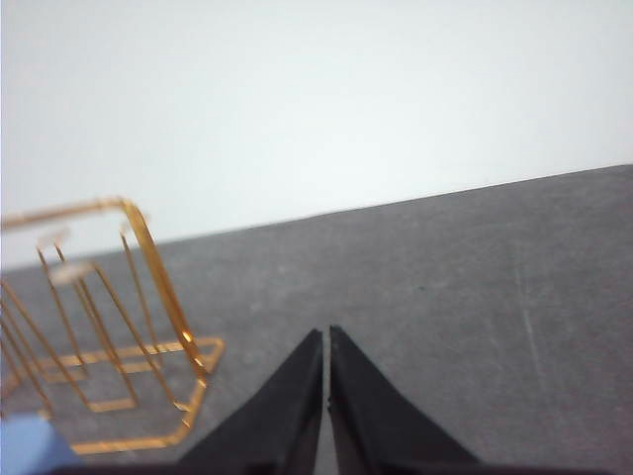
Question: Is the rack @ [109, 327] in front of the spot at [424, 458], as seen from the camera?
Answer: no

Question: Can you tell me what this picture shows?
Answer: A gold-coloured wire rack stands on a dark grey surface in front of a plain pale background, with dark gripper fingers at the bottom edge and part of something blue in the lower left corner.

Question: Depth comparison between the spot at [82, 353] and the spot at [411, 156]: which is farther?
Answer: the spot at [411, 156]

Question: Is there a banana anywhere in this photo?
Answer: No, there is no banana in view.

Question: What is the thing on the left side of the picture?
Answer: A metal wire rack

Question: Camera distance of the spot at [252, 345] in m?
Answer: 0.439 metres

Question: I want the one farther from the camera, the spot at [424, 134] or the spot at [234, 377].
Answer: the spot at [424, 134]

